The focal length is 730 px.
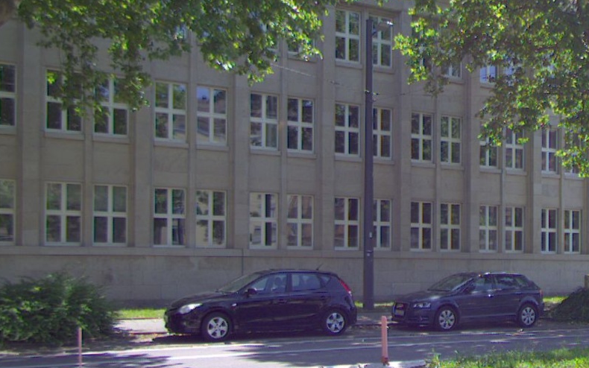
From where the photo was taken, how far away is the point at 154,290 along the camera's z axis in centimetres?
2552

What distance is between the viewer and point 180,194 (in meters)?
31.9

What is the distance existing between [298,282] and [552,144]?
62.9 feet

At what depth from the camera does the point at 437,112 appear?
30407 mm

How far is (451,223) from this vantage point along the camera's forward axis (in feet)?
99.3

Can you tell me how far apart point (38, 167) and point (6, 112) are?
5.84 metres

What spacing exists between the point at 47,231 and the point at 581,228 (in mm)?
22212

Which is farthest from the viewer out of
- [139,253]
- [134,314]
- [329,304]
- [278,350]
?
[139,253]

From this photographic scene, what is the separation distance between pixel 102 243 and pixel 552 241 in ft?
62.6

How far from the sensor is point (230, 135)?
88.8 feet

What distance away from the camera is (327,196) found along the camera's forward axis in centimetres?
2793

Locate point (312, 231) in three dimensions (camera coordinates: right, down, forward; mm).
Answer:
(721, 1723, 27903)

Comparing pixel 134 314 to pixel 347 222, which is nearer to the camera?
pixel 134 314

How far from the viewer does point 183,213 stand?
26399mm

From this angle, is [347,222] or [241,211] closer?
[241,211]

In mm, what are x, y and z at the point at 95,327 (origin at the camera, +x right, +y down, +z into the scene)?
(-4123, 2927, 16151)

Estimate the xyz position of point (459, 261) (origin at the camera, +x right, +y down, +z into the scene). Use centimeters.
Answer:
(682, 305, 2967)

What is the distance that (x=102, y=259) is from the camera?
25.1m

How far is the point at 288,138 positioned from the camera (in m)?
31.9

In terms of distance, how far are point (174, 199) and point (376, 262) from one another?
9.15m

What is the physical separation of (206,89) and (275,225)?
17.0 ft

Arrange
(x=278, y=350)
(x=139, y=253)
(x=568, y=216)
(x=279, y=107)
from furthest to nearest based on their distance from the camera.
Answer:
(x=568, y=216) > (x=279, y=107) > (x=139, y=253) > (x=278, y=350)

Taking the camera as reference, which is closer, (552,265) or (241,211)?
(241,211)
